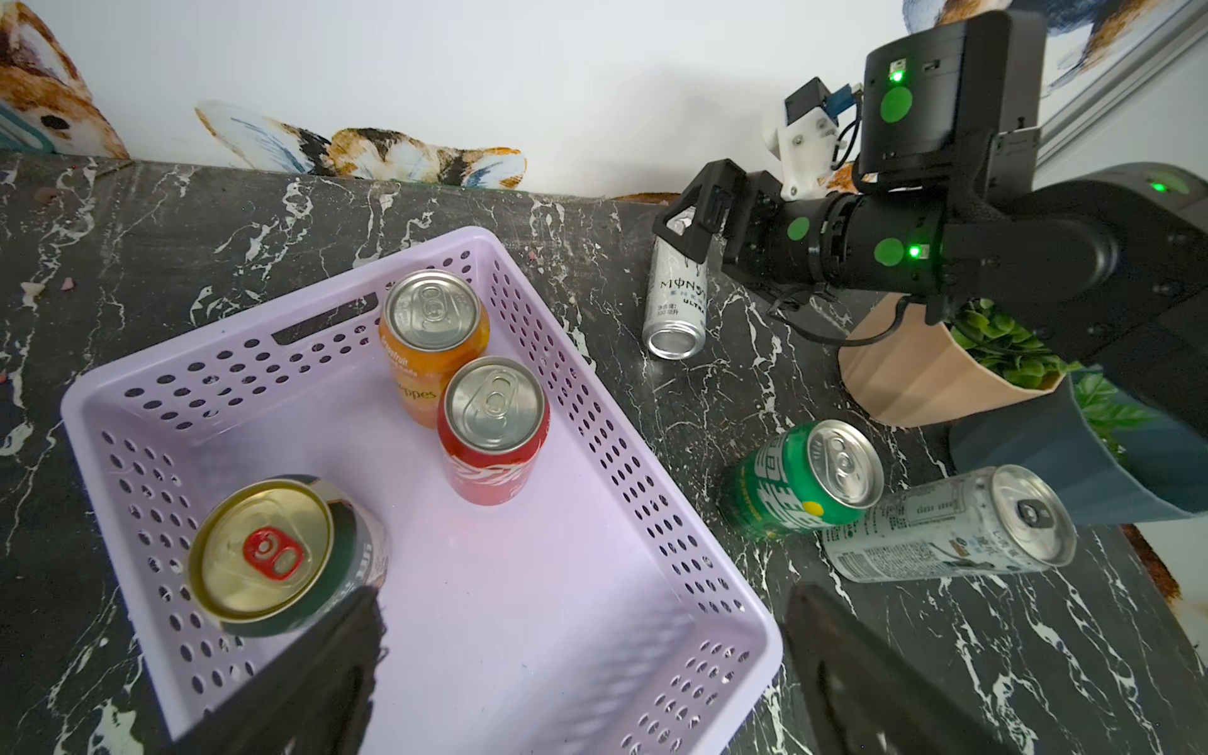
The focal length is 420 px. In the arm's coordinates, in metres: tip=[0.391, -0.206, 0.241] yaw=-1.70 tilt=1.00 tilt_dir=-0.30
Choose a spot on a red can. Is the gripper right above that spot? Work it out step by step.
Red can: at (492, 420)
Spot straight below the gripper: (509, 617)
Gap right in the picture ≈ -0.025 m
Gap up in the picture ≈ 0.087 m
Picture right, in the arm's axes = (cos(yaw), sin(yaw)) = (cos(-1.70), sin(-1.70)) = (-0.129, -0.992)
Picture up, in the arm's axes = (-sin(yaw), cos(yaw)) = (0.992, -0.129)
Move = gap right × picture right + gap up × picture up = -0.025 × (-0.129, -0.992) + 0.087 × (0.992, -0.129) = (0.090, 0.014) m
Target = tip + move = (0.391, -0.206) + (0.090, 0.014) = (0.481, -0.192) m
Length of the move = √(0.090² + 0.014²) = 0.091 m
Lined up (within 0.02 m)? 0.091 ≥ 0.02, so no
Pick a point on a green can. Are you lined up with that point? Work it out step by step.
Green can: at (807, 483)
Spot straight below the gripper: (509, 617)
Gap right in the picture ≈ 0.171 m
Gap up in the picture ≈ 0.067 m
Picture right, in the arm's axes = (cos(yaw), sin(yaw)) = (cos(-1.70), sin(-1.70)) = (-0.129, -0.992)
Picture up, in the arm's axes = (-sin(yaw), cos(yaw)) = (0.992, -0.129)
Move = gap right × picture right + gap up × picture up = 0.171 × (-0.129, -0.992) + 0.067 × (0.992, -0.129) = (0.044, -0.178) m
Target = tip + move = (0.391, -0.206) + (0.044, -0.178) = (0.435, -0.384) m
Length of the move = √(0.044² + (-0.178)²) = 0.183 m
Lined up (within 0.02 m)? 0.183 ≥ 0.02, so no
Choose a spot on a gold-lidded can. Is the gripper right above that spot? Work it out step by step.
Gold-lidded can: at (287, 546)
Spot straight below the gripper: (509, 617)
Gap right in the picture ≈ -0.107 m
Gap up in the picture ≈ 0.025 m
Picture right, in the arm's axes = (cos(yaw), sin(yaw)) = (cos(-1.70), sin(-1.70)) = (-0.129, -0.992)
Picture up, in the arm's axes = (-sin(yaw), cos(yaw)) = (0.992, -0.129)
Move = gap right × picture right + gap up × picture up = -0.107 × (-0.129, -0.992) + 0.025 × (0.992, -0.129) = (0.039, 0.103) m
Target = tip + move = (0.391, -0.206) + (0.039, 0.103) = (0.430, -0.103) m
Length of the move = √(0.039² + 0.103²) = 0.110 m
Lined up (within 0.02 m)? 0.110 ≥ 0.02, so no
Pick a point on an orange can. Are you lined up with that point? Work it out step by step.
Orange can: at (434, 328)
Spot straight below the gripper: (509, 617)
Gap right in the picture ≈ -0.064 m
Gap up in the picture ≈ 0.138 m
Picture right, in the arm's axes = (cos(yaw), sin(yaw)) = (cos(-1.70), sin(-1.70)) = (-0.129, -0.992)
Picture up, in the arm's axes = (-sin(yaw), cos(yaw)) = (0.992, -0.129)
Move = gap right × picture right + gap up × picture up = -0.064 × (-0.129, -0.992) + 0.138 × (0.992, -0.129) = (0.145, 0.046) m
Target = tip + move = (0.391, -0.206) + (0.145, 0.046) = (0.536, -0.160) m
Length of the move = √(0.145² + 0.046²) = 0.152 m
Lined up (within 0.02 m)? 0.152 ≥ 0.02, so no
